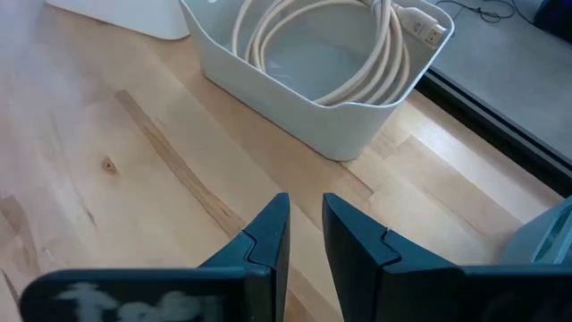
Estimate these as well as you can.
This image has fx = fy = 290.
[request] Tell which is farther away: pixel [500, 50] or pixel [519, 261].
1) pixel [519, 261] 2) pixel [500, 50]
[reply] 2
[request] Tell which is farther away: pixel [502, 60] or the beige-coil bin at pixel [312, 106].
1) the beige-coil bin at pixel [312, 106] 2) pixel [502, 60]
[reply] 2
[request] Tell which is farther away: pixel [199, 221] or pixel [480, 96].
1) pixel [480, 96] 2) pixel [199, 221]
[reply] 1
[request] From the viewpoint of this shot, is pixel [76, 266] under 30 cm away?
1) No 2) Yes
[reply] 2
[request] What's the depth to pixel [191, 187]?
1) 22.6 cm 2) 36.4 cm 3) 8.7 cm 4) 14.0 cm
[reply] 1
